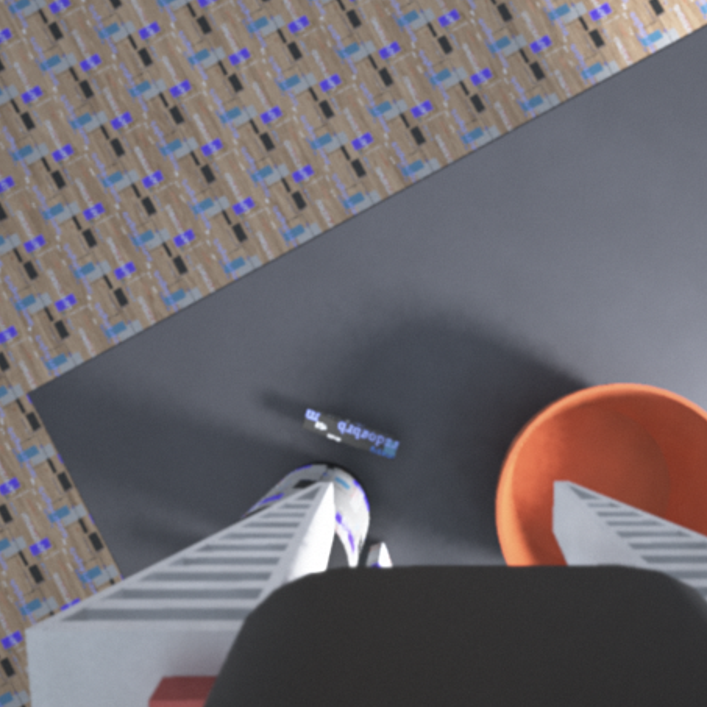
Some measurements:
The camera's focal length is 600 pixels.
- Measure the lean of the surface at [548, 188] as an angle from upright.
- 90 degrees
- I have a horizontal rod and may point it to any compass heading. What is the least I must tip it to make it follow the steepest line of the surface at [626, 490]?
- 0 degrees
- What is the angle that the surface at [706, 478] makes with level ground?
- 76 degrees
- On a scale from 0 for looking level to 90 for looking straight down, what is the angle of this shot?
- 84 degrees
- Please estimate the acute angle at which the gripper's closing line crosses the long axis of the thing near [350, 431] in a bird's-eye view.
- 20 degrees
